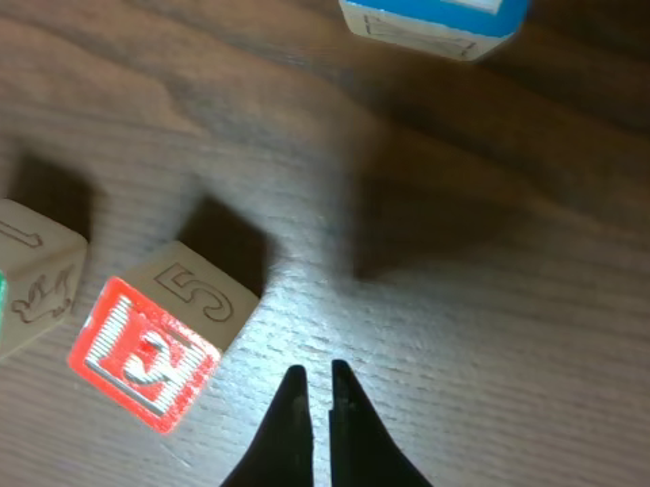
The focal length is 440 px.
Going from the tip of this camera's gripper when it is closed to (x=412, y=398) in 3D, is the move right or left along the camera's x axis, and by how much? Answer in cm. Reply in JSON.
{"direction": "right", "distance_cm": 2.9}

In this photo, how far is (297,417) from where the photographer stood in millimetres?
71

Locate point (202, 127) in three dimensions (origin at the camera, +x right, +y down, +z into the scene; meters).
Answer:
(-0.032, -0.030, 0.111)

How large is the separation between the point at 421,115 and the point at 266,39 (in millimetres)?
41

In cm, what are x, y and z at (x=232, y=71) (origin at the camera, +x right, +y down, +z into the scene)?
(-2.3, -4.2, 10.7)

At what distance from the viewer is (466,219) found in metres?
0.11

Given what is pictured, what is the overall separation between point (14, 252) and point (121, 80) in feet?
0.17

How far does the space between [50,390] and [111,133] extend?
0.09 metres

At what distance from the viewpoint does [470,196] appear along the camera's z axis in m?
0.11

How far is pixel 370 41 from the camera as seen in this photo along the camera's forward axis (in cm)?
10.1

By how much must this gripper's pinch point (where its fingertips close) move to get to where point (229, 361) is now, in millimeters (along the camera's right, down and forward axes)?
(-24, 1, 34)

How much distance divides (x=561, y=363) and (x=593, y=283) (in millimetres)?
23

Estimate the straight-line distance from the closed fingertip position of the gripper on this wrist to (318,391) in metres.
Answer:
0.03

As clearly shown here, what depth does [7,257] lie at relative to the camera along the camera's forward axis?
0.328 feet

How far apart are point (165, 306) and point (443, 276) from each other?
2.67 inches

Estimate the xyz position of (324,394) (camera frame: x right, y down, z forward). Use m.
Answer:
(0.000, 0.044, 0.127)

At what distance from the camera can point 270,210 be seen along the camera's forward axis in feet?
0.38

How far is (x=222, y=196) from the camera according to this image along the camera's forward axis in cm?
11.6

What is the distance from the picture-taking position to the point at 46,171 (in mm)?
121

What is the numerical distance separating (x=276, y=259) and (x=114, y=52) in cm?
6.8

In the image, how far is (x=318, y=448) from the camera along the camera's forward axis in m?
0.13

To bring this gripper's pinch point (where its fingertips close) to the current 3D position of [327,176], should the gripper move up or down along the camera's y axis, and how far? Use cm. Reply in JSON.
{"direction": "up", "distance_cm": 5.1}
